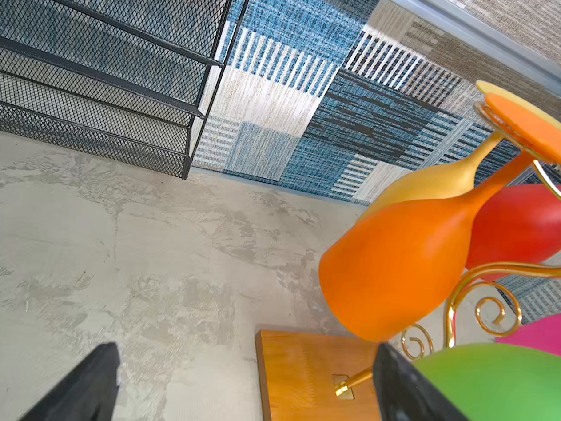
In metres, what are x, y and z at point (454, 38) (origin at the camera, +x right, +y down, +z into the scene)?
(0.296, -0.279, 0.541)

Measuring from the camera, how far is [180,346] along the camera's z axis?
0.352 m

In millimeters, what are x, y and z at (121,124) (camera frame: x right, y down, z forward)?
(-263, -133, 459)

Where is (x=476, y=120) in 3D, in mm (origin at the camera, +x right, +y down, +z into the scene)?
(415, -185, 691)

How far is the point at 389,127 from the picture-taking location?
653mm

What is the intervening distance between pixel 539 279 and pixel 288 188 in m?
0.599

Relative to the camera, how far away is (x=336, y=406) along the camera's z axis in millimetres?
383

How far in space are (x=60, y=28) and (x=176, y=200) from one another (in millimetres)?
287

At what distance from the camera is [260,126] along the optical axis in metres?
0.573

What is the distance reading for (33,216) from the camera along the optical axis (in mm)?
358

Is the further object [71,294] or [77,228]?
[77,228]

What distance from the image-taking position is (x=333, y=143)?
64.5 cm

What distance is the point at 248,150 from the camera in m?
0.602

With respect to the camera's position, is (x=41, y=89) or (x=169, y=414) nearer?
(x=169, y=414)

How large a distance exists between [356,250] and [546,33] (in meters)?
0.613

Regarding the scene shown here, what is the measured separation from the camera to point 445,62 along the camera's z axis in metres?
0.571

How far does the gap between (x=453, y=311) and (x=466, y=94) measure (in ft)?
1.627

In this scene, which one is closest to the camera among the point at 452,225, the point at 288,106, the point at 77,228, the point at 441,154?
the point at 452,225

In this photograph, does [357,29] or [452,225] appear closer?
[452,225]

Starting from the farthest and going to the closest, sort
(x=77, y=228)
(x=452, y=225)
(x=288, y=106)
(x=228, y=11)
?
1. (x=288, y=106)
2. (x=228, y=11)
3. (x=77, y=228)
4. (x=452, y=225)

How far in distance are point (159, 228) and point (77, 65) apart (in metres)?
0.247

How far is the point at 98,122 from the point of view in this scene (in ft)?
1.471

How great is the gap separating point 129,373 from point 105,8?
1.446 feet
